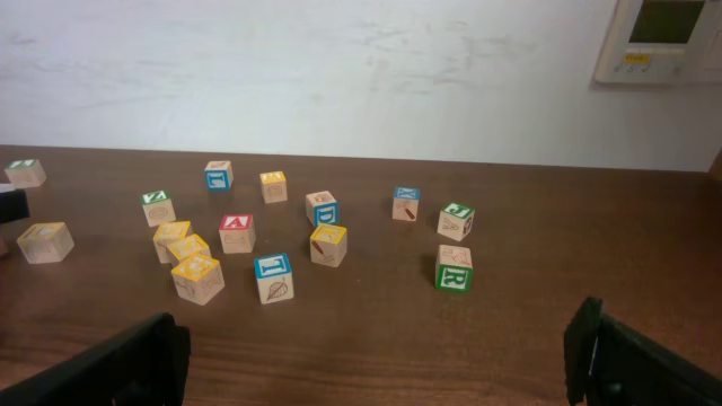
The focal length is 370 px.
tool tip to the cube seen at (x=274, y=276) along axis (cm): 19.2
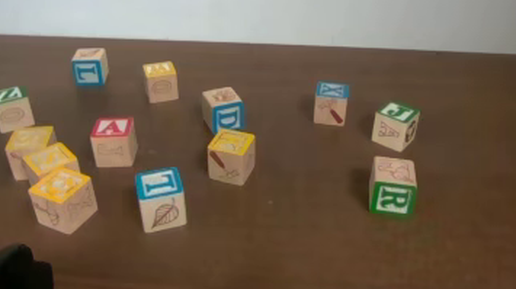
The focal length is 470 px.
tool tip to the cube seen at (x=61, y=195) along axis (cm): 19.1
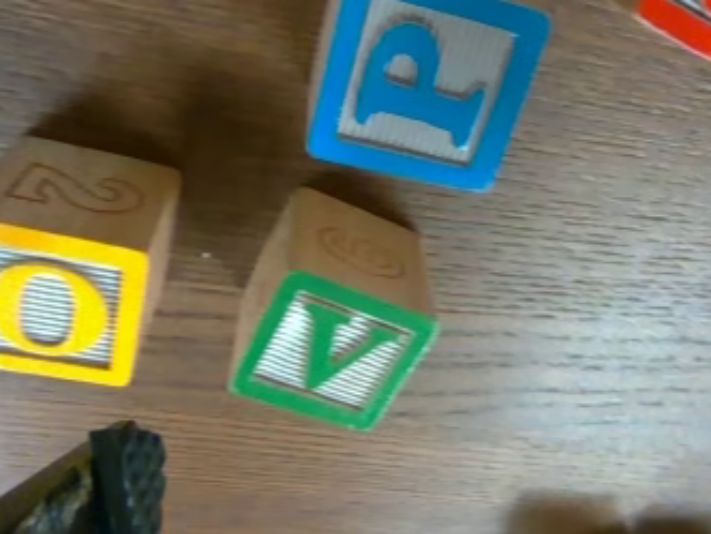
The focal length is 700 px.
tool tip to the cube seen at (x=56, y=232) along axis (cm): 2.5
